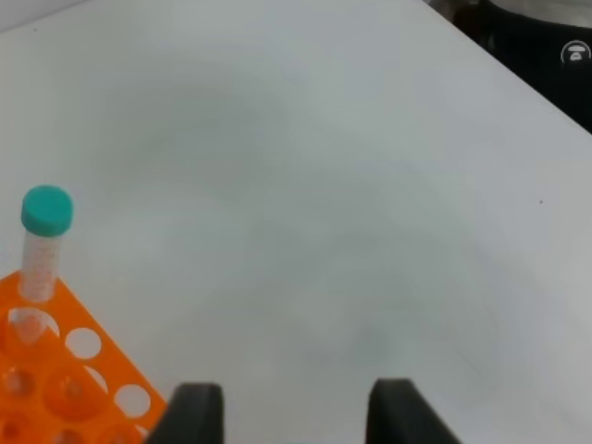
Of the spot at pixel (63, 305) and the spot at pixel (77, 109), the one sitting further away is the spot at pixel (77, 109).
The z-distance from the camera to the spot at pixel (315, 107) is 53.6 centimetres.
The distance from the camera to the spot at pixel (368, 311) is 44.7 centimetres.
The distance between the lens and the spot at pixel (354, 146) is 52.4 centimetres.
The scene depth at the spot at pixel (239, 37) is 55.9 centimetres.
